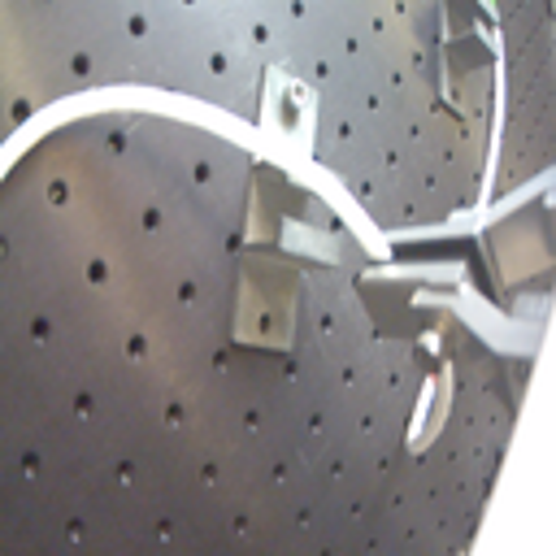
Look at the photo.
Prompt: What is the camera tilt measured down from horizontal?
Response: 55°

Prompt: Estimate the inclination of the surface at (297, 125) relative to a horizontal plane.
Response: 1°

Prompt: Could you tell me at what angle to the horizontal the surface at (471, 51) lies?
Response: 87°

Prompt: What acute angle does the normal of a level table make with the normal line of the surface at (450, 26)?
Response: 2°

